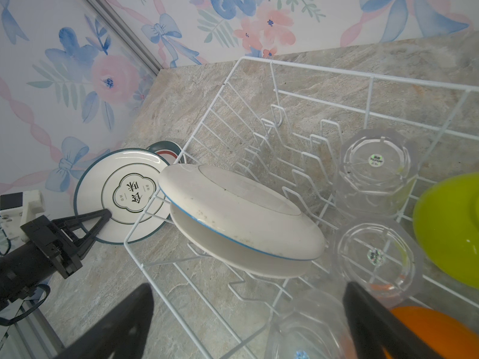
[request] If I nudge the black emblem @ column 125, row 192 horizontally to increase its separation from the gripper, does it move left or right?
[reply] Left.
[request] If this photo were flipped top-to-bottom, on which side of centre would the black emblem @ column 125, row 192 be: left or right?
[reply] Left.
